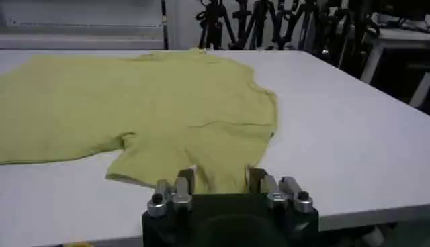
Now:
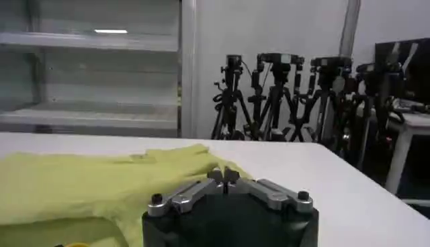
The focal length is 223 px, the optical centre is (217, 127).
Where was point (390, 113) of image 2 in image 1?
[367, 27]
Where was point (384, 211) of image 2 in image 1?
[354, 91]
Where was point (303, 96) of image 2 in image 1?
[287, 12]
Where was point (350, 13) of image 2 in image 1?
out of view
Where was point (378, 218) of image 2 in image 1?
[349, 95]
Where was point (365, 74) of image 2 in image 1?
out of view
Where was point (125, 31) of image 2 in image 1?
out of view
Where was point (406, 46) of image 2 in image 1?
out of view
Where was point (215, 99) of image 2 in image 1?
[198, 17]
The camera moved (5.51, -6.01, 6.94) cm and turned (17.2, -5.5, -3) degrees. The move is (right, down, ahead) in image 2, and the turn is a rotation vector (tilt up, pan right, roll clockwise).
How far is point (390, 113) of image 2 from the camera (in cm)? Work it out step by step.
Match in image 1: (367, 27)
Lens distortion: small
Corrected for the turn = (367, 27) rotated by (-17.2, 5.5, 3) degrees = (390, 104)
Parallax in y = 104 - 113 = -9 px, too small to triangulate
Depth by eye ~ 108.9 cm
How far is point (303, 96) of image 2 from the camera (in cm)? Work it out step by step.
Match in image 1: (287, 12)
Lens distortion: small
Corrected for the turn = (287, 12) rotated by (-17.2, 5.5, 3) degrees = (307, 89)
Parallax in y = 89 - 96 = -7 px, too small to triangulate
Depth by eye ~ 134.4 cm
